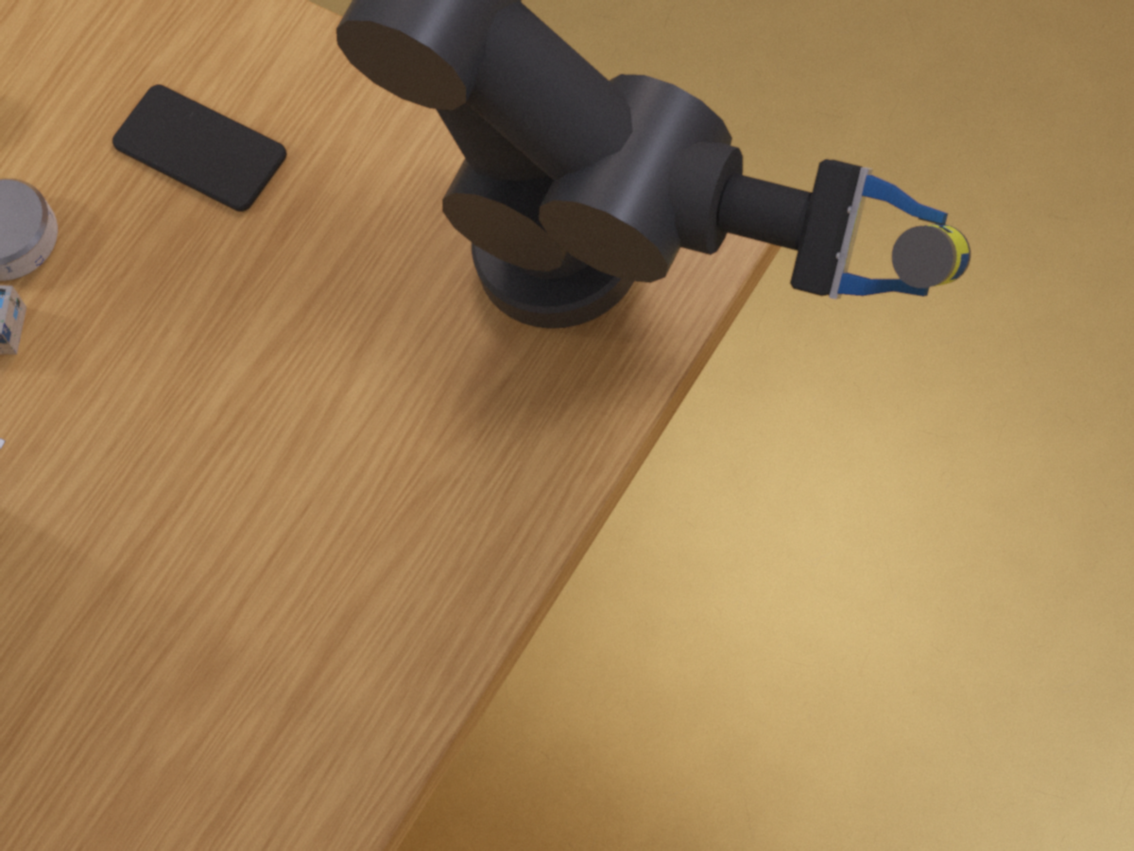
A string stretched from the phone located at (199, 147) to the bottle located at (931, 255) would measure 0.74 metres.
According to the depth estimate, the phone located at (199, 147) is 2.49 metres from the camera.
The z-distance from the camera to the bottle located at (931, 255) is 2.04 metres.
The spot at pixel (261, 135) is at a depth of 2.49 metres.
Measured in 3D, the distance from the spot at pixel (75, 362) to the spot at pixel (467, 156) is 0.43 metres.
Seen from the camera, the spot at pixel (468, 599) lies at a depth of 2.28 metres.
